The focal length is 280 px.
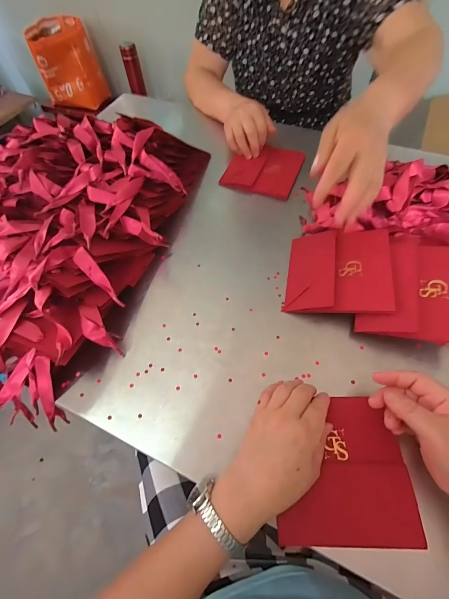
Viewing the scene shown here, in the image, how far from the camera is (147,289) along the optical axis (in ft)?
1.49

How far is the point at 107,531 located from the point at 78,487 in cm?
17.7

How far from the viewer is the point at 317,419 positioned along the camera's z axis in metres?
0.29

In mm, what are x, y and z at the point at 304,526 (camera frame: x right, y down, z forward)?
(81, 229, 285)

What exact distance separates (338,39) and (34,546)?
5.459ft

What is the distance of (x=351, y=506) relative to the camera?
29.2 cm

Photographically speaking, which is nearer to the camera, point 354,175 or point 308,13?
point 354,175

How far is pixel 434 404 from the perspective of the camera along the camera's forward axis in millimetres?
275

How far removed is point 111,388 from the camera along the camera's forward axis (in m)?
0.37

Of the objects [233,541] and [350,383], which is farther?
[350,383]

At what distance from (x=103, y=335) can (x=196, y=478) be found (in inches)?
8.00

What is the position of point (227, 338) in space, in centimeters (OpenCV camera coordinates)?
(0.4, 5.4, 39.5)

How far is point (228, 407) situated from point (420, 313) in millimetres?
267

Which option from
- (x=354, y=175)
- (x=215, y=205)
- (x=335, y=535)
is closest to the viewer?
(x=335, y=535)

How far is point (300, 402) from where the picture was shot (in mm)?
307

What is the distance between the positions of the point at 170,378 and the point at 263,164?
45.1cm

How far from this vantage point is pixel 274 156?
58.4 centimetres

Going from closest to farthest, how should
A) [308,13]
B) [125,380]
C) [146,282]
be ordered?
[125,380] < [146,282] < [308,13]

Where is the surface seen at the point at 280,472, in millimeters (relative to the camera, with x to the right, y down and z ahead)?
(53, 164, 267)

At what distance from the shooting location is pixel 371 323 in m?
0.37

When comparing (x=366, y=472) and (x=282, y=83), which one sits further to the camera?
(x=282, y=83)

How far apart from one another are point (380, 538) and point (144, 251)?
457 millimetres

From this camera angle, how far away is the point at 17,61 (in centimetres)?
153.2
